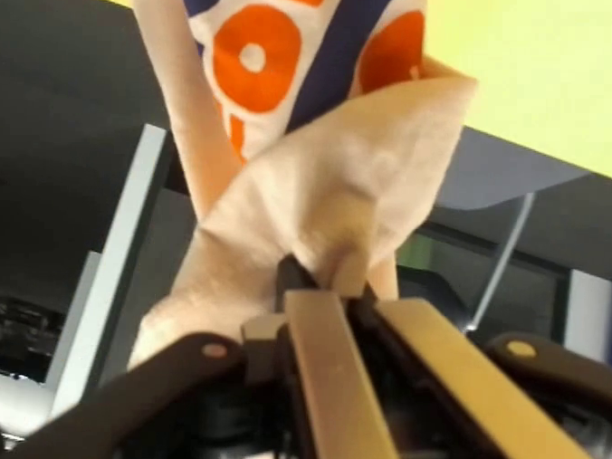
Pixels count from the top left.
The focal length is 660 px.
distance camera to the surface at (473, 363):
11.5 centimeters
shallower of the surface at (310, 393) and the shirt at pixel (360, 152):
the surface at (310, 393)
the surface at (535, 80) depth estimate:
49.9 centimeters
proximity winner the surface at (52, 25) vs the surface at (415, 380):
the surface at (415, 380)
range the shirt at pixel (360, 152) to the surface at (473, 363):
5.9 centimeters
the surface at (310, 393) to the surface at (425, 456) straight line:
1.8 centimeters
the surface at (415, 380) / the surface at (52, 25) distance:
254.8 centimeters
